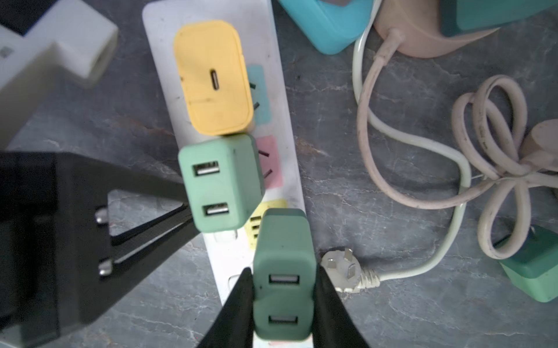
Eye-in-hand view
### A tool is carried from the white power strip located at x=167, y=15 straight over to the green plug located at x=285, y=264. Does it head left or right in the picture?
right

### Picture a shutter sliding down over the image from the top. Which gets covered first: the yellow plug located at x=208, y=48 or the green charger located at x=219, y=163?
the yellow plug

### If you moved straight from the lens to each object at the same pace, which trip, to the white power strip located at x=167, y=15 or the green plug located at x=285, y=264, would be quicker?
the green plug

### Would a line sliding down from the top of the photo reach the green plug located at x=285, y=264 before the yellow plug located at x=208, y=48?
no

### In a left-right mirrored copy of the photo, which side of the white power strip located at x=167, y=15 is the green plug located at x=285, y=264 on, right or left?
left

